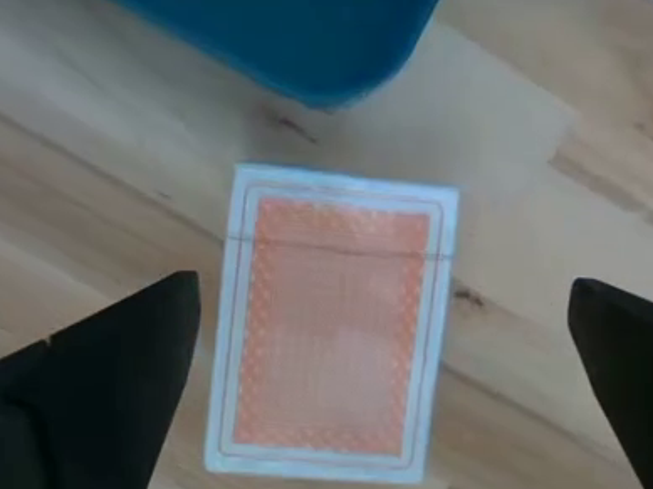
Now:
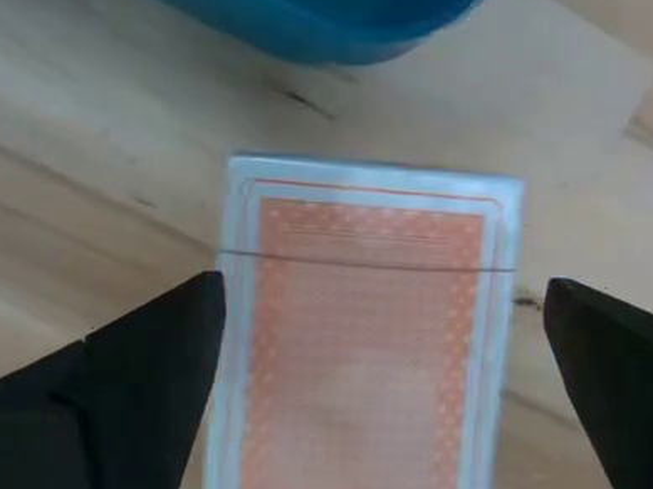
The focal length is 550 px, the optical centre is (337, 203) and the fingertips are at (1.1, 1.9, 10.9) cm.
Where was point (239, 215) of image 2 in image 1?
[241, 210]
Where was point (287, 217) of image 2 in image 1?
[279, 212]
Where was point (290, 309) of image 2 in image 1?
[279, 282]
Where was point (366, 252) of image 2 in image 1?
[338, 241]
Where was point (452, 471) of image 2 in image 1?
[401, 415]
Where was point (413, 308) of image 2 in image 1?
[373, 285]
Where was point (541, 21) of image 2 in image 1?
[478, 68]
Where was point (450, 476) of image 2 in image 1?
[399, 419]
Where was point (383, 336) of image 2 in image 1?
[350, 306]
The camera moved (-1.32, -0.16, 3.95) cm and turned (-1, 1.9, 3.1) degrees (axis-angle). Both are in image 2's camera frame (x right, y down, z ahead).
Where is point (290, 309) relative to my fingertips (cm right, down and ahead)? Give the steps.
Match in image 1: (279, 282)
Lens distortion: small
Corrected for the turn = (279, 282) rotated by (1, -1.9, -3.1) degrees = (265, 276)
Parallax in y = 276 - 309 = -33 px
Pixels from centre = 276 - 203 = 73 px
Depth = (focal length * move down - pixels from centre * move ahead) / parallax = (550 * (-0.16) - 73 * 3.95) / (-33) = (-88 - 288.35) / (-33) = -376.35 / (-33) = 11.4 cm
Right of the camera = (x - centre x) * depth / focal length = (290 - 337) * 11.4 / 550 = -1.0 cm
Down from the camera = (y - centre y) * depth / focal length = (309 - 203) * 11.4 / 550 = 2.2 cm
Offset = (right, down, depth) - fingertips = (-1.0, 2.2, 11.4) - (1.1, 1.9, 10.9) = (-2.1, 0.3, 0.5) cm
If I closed now, would that point be between the fingertips? maybe
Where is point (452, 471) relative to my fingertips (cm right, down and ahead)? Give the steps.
Match in image 1: (401, 415)
Lens distortion: small
Corrected for the turn = (401, 415) rotated by (1, -1.9, -3.1) degrees = (393, 400)
Parallax in y = 400 - 471 = -71 px
Pixels from centre = 400 - 203 = 197 px
Depth = (focal length * move down - pixels from centre * move ahead) / parallax = (550 * (-0.16) - 197 * 3.95) / (-71) = (-88 - 778.15) / (-71) = -866.15 / (-71) = 12.2 cm
Right of the camera = (x - centre x) * depth / focal length = (452 - 337) * 12.2 / 550 = 2.6 cm
Down from the camera = (y - centre y) * depth / focal length = (471 - 203) * 12.2 / 550 = 5.9 cm
Offset = (right, down, depth) - fingertips = (2.6, 5.9, 12.2) - (1.1, 1.9, 10.9) = (1.5, 4.0, 1.3) cm
If I closed now, would that point be between the fingertips? no
